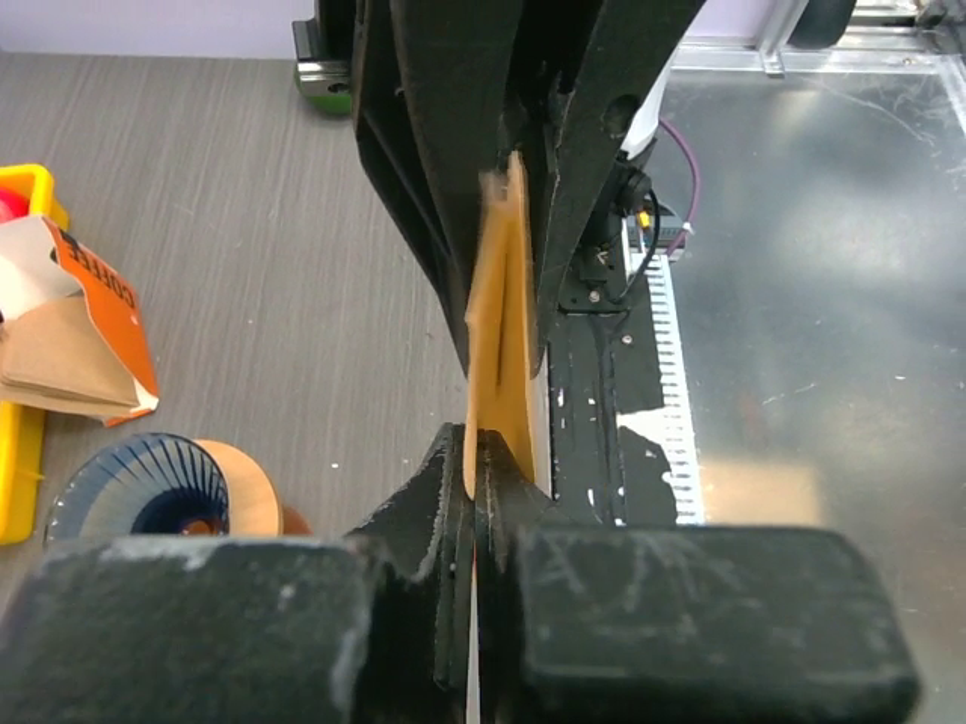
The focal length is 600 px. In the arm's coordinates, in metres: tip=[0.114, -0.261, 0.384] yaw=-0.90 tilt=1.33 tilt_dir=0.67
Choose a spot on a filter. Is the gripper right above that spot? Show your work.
Filter: at (148, 483)
Spot straight below the gripper: (478, 586)
Offset right in the picture ≈ -0.199 m
Offset up in the picture ≈ 0.044 m
Picture right, in the arm's axes = (cos(yaw), sin(yaw)) = (cos(-0.90), sin(-0.90)) = (0.622, -0.783)
Picture up, in the arm's axes = (-sin(yaw), cos(yaw)) = (0.783, 0.622)
Move = offset right × picture right + offset up × picture up = -0.199 × (0.622, -0.783) + 0.044 × (0.783, 0.622) = (-0.089, 0.183) m
Target = tip + move = (0.114, -0.261) + (-0.089, 0.183) = (0.025, -0.078) m
Distance to move = √((-0.089)² + 0.183²) = 0.203 m
Lined up (within 0.02 m)? 0.203 ≥ 0.02, so no
